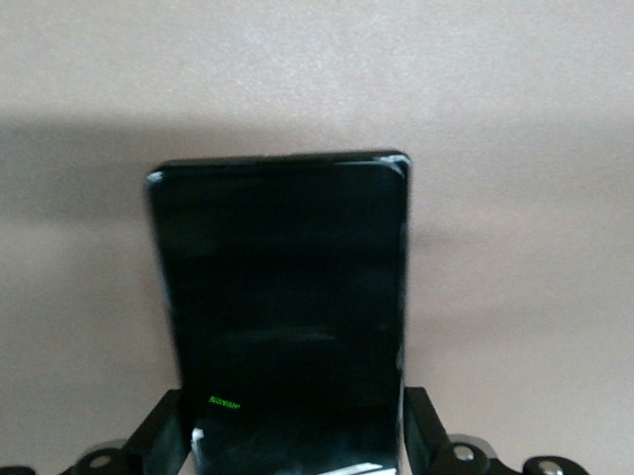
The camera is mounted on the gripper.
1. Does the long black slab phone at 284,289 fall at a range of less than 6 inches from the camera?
yes
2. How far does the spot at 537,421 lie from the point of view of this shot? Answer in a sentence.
The spot at 537,421 has a depth from the camera of 7.5 inches.
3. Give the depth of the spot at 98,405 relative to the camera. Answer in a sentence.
The range from the camera to the spot at 98,405 is 6.0 inches.
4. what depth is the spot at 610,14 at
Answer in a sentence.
The range from the camera to the spot at 610,14 is 5.8 inches.
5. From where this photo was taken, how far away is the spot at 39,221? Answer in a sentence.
The camera sees the spot at 39,221 at a depth of 5.2 inches.
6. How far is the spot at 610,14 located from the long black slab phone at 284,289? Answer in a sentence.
The real-world distance between the spot at 610,14 and the long black slab phone at 284,289 is approximately 5.7 inches.
